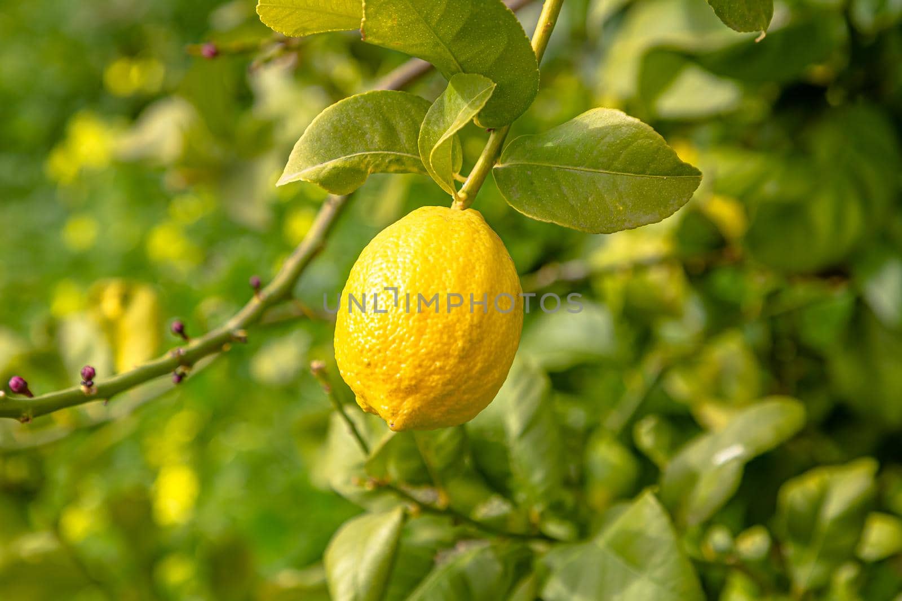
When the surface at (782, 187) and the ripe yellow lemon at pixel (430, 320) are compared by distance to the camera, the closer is the ripe yellow lemon at pixel (430, 320).
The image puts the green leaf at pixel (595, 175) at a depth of 38.3 cm.
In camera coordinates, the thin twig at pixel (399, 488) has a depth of 52.6 cm.
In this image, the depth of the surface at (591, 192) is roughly 38.2 cm.
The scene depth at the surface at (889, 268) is 73.0 cm.
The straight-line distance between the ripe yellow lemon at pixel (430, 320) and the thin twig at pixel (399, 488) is 16.8 cm.
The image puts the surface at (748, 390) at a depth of 78.0 cm.
